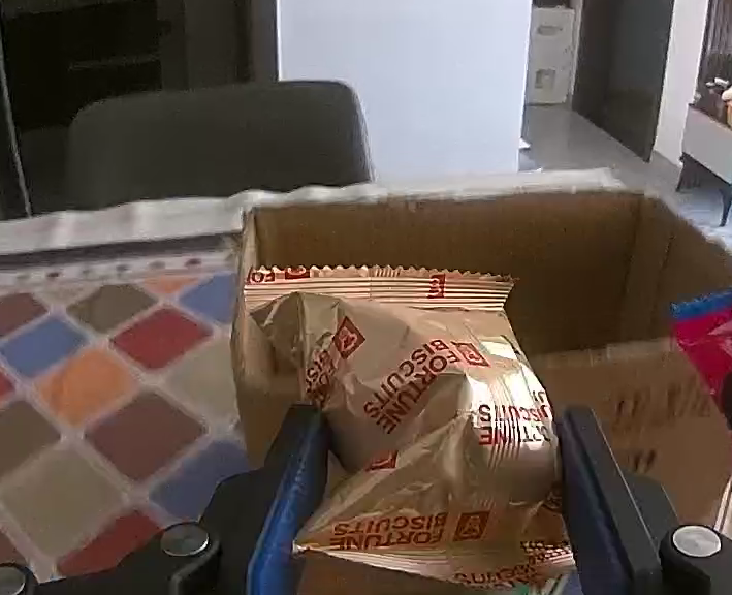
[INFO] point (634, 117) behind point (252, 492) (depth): 2.886 metres
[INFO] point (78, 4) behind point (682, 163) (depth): 0.380 metres
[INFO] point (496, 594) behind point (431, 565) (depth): 0.193 metres
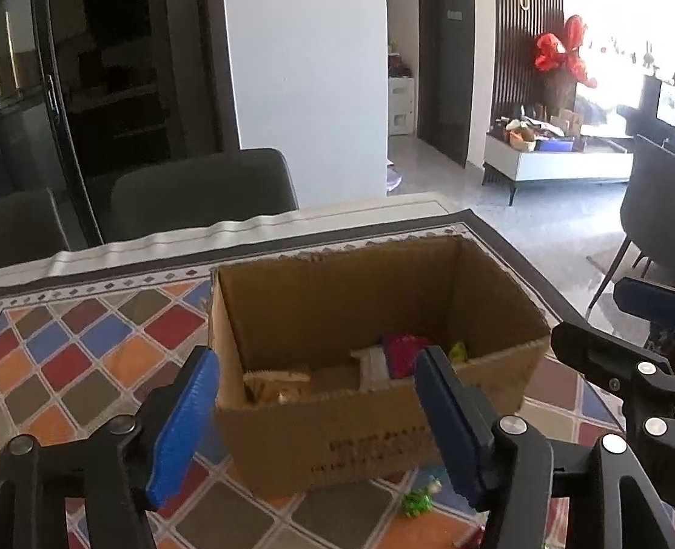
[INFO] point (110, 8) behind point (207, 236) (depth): 1.521 metres
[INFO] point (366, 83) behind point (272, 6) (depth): 0.266 metres
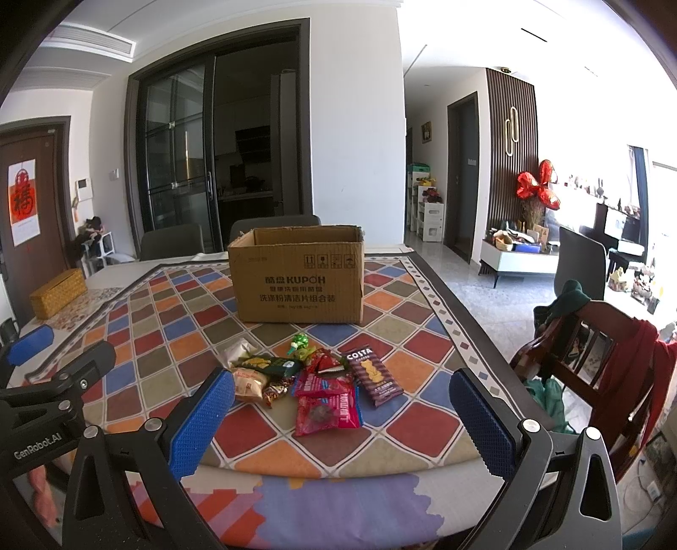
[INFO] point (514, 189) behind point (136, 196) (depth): 0.621 metres
